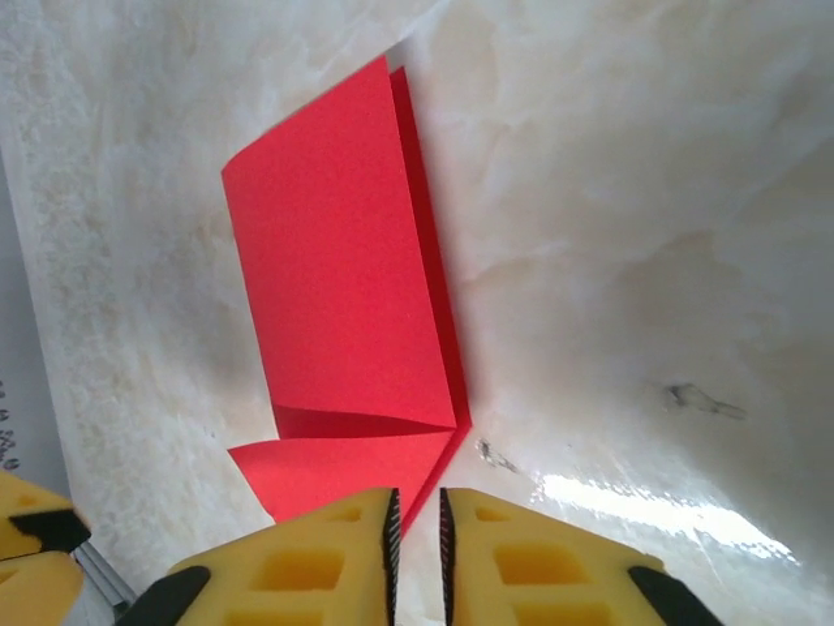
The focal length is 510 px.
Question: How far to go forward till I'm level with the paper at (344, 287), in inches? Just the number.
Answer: 3.0

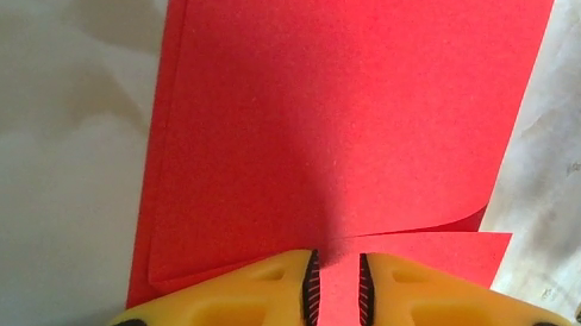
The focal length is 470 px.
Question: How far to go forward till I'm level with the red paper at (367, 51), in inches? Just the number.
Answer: 0.5

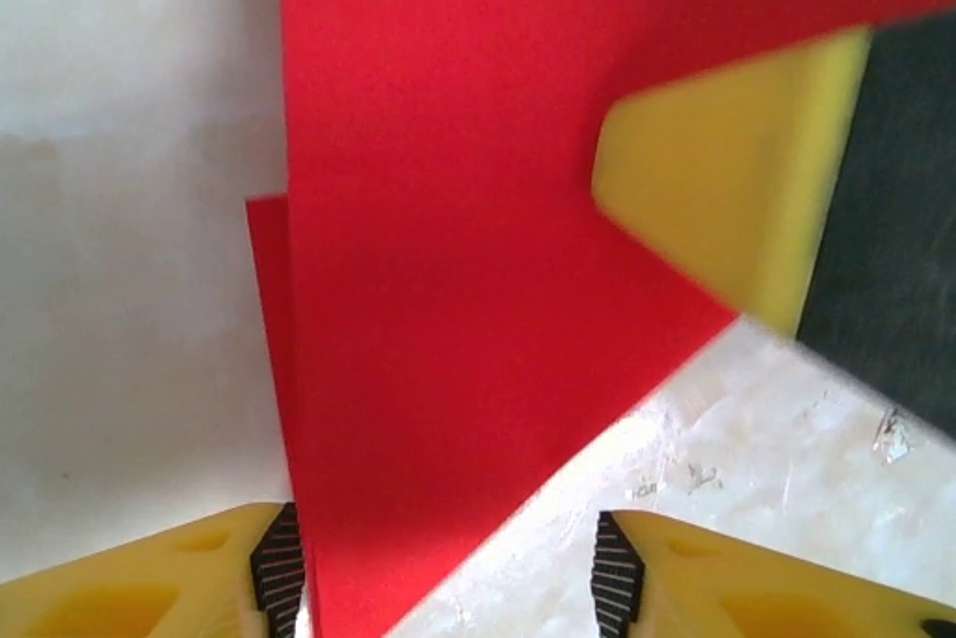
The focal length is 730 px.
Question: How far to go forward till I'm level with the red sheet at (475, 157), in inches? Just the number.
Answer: 2.1

